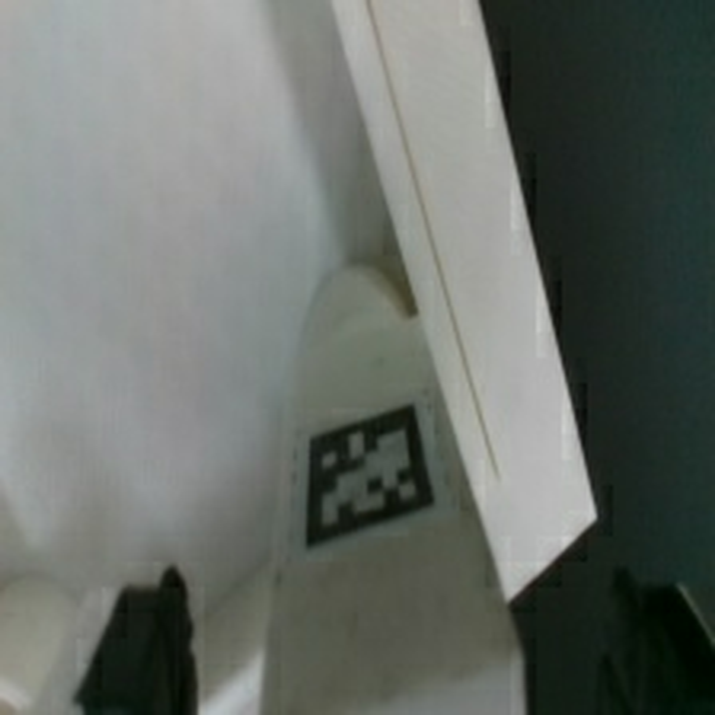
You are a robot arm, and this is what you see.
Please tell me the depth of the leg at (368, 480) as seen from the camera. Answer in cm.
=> 8.5 cm from the camera.
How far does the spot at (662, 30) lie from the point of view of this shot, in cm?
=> Around 13.8 cm.
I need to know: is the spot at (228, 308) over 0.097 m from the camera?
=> Yes.
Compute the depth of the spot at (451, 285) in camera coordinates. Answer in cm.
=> 11.9 cm, roughly.
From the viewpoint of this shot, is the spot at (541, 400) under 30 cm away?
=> Yes.
